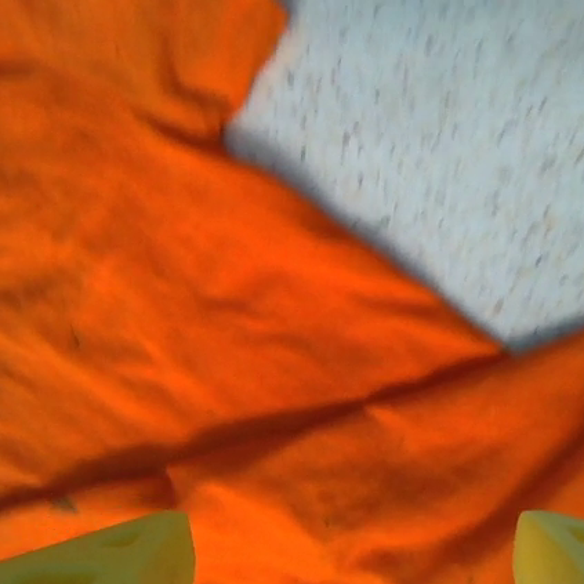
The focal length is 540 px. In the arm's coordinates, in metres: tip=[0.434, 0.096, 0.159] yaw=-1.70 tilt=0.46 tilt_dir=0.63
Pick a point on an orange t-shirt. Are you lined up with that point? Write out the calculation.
Orange t-shirt: at (218, 359)
Spot straight below the gripper: (457, 380)
Error right in the picture ≈ -0.113 m
Error up in the picture ≈ 0.002 m
Picture right, in the arm's axes = (cos(yaw), sin(yaw)) = (cos(-1.70), sin(-1.70)) = (-0.129, -0.992)
Picture up, in the arm's axes = (-sin(yaw), cos(yaw)) = (0.992, -0.129)
Move = error right × picture right + error up × picture up = -0.113 × (-0.129, -0.992) + 0.002 × (0.992, -0.129) = (0.017, 0.112) m
New position = tip + move = (0.434, 0.096) + (0.017, 0.112) = (0.451, 0.208) m
Distance to move = √(0.017² + 0.112²) = 0.113 m
Lined up (within 0.02 m)? 0.113 ≥ 0.02, so no
